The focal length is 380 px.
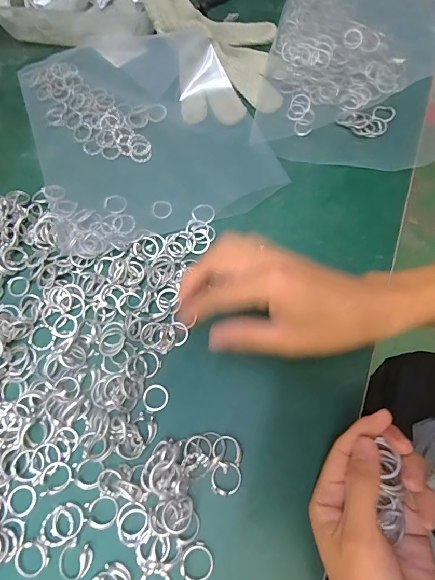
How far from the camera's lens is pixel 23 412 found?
0.953ft

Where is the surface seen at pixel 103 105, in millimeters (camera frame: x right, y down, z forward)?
(-129, -208, 424)

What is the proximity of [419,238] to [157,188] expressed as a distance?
1094 millimetres

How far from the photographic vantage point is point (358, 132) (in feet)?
1.284

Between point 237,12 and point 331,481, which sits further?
point 237,12

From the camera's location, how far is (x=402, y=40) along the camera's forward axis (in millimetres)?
434

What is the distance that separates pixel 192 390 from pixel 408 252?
3.625ft

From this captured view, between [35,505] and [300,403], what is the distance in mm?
206

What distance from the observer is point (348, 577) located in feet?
0.635

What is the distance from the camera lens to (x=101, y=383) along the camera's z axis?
11.80 inches

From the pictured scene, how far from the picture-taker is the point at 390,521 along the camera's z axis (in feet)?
0.722

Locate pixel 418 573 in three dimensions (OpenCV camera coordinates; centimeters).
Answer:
(11.2, 15.8, 21.0)

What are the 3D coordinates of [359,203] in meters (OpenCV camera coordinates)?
(0.134, -0.082, 0.354)

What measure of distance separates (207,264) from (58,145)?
25.8 cm

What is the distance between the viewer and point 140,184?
38.1cm

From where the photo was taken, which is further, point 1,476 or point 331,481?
point 1,476

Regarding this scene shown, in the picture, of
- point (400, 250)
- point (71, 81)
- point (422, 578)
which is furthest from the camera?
point (400, 250)

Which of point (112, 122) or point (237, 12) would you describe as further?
point (237, 12)

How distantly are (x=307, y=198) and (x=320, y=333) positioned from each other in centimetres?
17.4

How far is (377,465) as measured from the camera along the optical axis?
0.212 metres

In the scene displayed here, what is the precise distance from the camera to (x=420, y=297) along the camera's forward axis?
0.244 meters

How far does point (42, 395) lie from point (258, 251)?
19.4 cm

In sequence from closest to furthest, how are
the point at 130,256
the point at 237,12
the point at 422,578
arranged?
the point at 422,578 → the point at 130,256 → the point at 237,12
